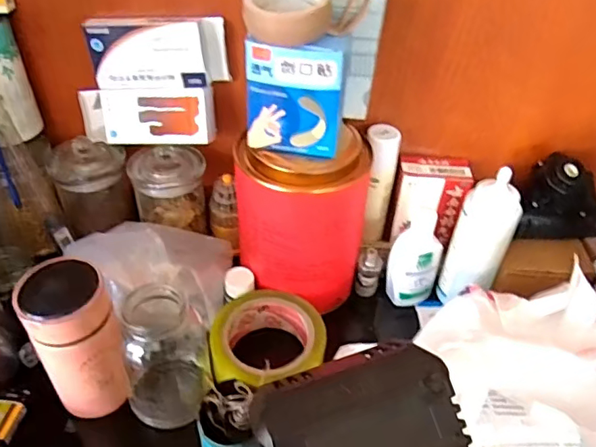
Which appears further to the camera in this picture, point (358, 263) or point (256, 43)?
point (358, 263)

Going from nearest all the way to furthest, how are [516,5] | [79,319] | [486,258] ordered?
[79,319] < [516,5] < [486,258]

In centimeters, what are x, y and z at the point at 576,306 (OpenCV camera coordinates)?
(21.8, 6.5, 40.9)

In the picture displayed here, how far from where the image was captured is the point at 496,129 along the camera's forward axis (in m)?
0.54

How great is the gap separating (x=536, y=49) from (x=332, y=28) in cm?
21.3

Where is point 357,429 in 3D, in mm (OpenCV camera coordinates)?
(26, 91, 231)

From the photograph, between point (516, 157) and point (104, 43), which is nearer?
point (104, 43)

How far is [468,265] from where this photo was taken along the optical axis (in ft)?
1.73

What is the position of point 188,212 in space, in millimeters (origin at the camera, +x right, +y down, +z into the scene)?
(-117, -12, 562)

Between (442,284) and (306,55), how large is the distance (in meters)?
0.29

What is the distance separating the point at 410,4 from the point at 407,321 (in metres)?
0.31

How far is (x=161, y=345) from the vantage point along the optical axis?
40.8 centimetres

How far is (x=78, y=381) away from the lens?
425 mm

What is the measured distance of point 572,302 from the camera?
41.1cm

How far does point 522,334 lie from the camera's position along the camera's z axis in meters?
0.42

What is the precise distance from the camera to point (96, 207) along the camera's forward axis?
566 mm

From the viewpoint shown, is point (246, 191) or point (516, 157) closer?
point (246, 191)

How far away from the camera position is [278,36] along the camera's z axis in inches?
15.15

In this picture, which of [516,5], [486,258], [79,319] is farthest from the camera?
[486,258]

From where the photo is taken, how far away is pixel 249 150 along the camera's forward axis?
0.47m

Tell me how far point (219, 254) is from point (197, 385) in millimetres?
150

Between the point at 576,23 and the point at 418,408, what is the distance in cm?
40.4

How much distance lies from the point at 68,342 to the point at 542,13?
1.579 ft
